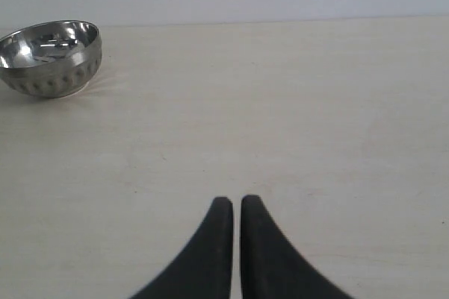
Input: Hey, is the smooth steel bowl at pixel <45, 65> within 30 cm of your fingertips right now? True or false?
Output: False
